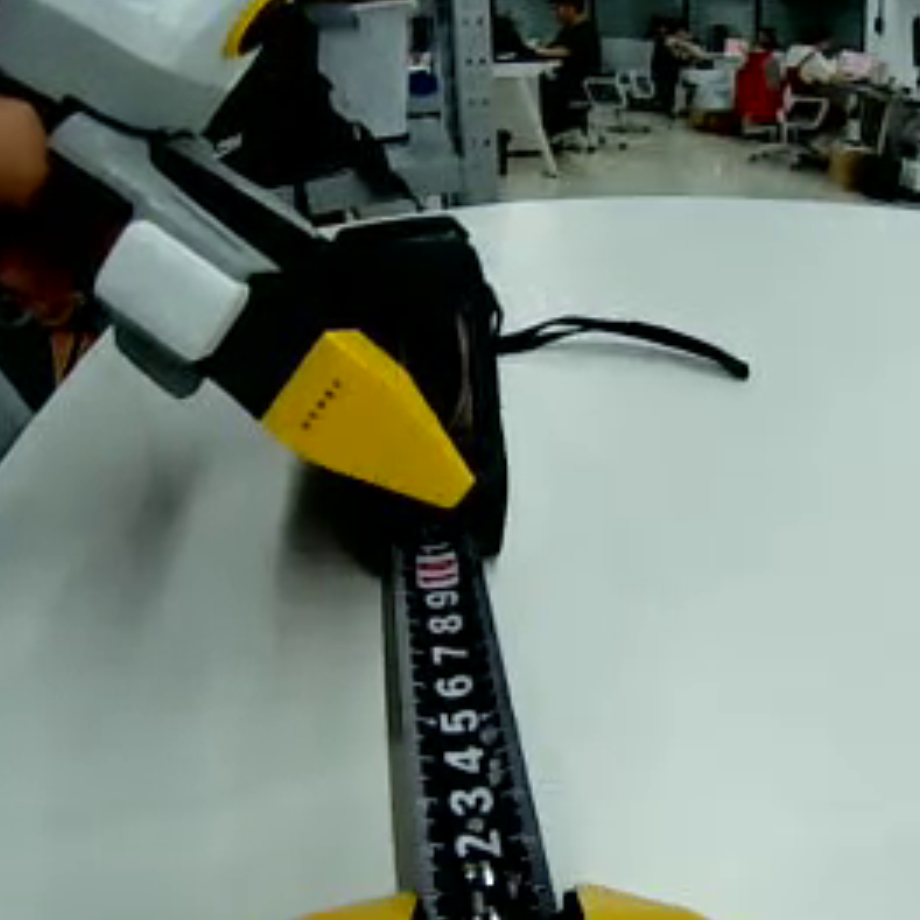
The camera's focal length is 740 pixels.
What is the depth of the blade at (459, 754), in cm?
14.8
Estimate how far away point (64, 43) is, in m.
0.121
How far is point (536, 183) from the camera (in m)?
3.647
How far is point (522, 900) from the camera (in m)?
0.113
